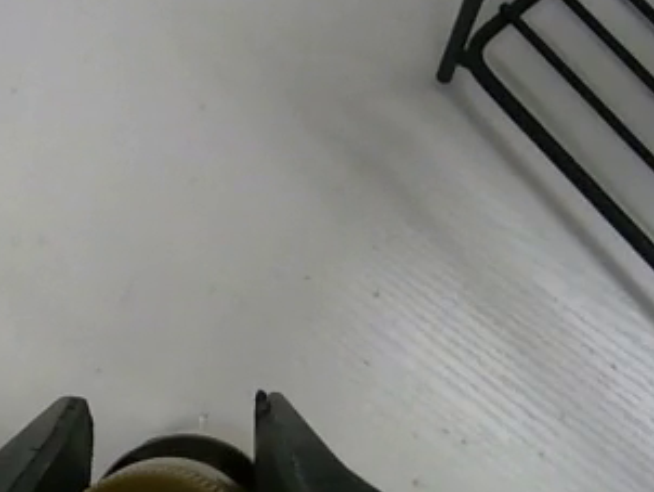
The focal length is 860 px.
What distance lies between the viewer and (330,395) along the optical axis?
0.256 metres

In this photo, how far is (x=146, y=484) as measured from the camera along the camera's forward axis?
100mm

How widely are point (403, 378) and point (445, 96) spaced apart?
0.089 meters

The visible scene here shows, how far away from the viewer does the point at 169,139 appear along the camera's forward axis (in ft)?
0.894

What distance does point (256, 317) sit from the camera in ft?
0.855

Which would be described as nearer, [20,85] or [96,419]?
[96,419]

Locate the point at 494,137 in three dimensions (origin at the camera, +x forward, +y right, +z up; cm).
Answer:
(27.5, 5.0, 3.3)

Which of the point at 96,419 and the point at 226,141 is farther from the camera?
the point at 226,141

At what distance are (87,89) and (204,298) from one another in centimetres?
8.0

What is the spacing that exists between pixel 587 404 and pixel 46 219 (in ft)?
0.568

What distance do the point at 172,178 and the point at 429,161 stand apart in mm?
80

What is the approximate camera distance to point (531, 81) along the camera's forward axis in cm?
27.9

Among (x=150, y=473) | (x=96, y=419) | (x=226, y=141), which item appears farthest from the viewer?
(x=226, y=141)

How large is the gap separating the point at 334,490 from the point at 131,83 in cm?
20.7

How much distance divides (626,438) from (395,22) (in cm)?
14.4

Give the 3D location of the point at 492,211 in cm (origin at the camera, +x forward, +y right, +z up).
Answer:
(27.0, 4.9, 1.0)

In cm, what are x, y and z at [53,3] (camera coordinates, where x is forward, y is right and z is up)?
(28.2, -9.2, 8.2)

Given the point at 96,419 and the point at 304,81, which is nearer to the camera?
the point at 96,419

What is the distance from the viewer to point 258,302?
0.262m

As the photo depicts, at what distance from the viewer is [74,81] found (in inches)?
10.89

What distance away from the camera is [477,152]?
27.4 cm

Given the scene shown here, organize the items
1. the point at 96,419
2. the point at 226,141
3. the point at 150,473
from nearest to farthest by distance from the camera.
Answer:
1. the point at 150,473
2. the point at 96,419
3. the point at 226,141

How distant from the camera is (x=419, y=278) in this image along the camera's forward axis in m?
0.264
